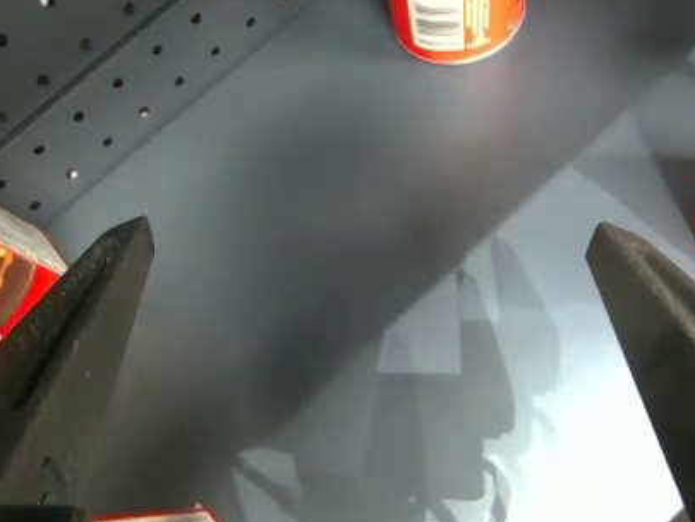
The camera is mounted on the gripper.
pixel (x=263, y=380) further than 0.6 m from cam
no

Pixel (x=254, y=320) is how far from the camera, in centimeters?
25.2

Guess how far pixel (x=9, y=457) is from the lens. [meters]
0.068

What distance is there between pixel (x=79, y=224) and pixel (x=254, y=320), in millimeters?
116

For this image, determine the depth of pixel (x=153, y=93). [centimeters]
28.3

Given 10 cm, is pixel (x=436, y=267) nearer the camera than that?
no

